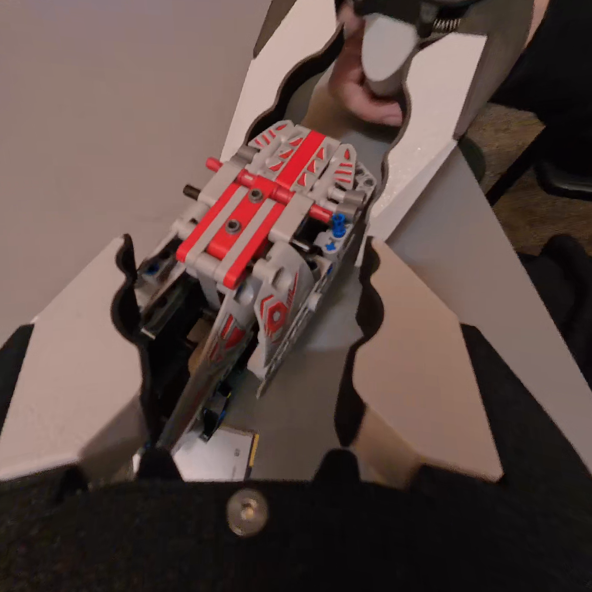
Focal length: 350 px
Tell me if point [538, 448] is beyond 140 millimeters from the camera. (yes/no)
no
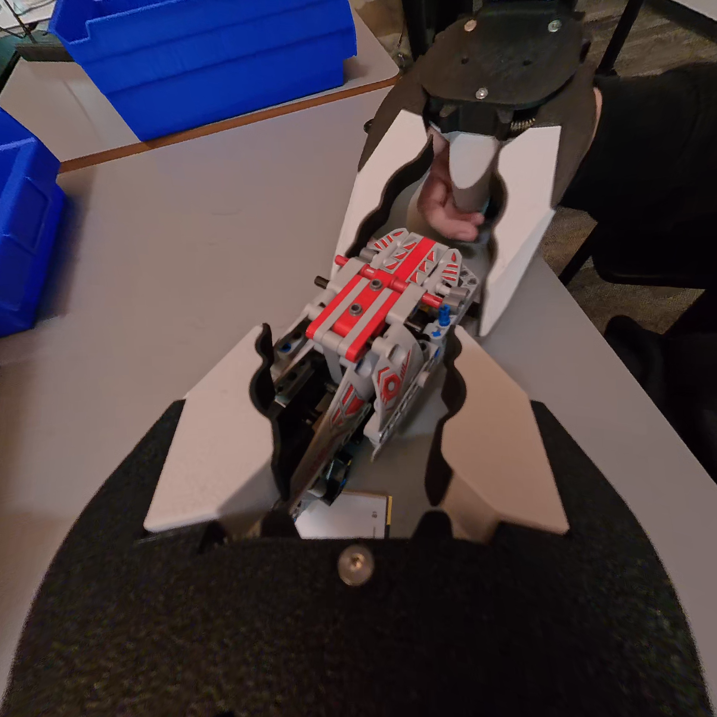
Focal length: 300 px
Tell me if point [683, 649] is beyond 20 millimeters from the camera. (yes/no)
yes
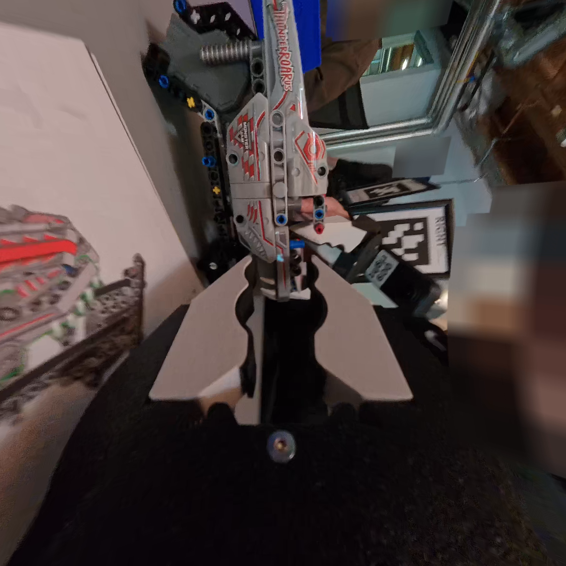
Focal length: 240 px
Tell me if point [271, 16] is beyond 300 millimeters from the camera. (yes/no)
no
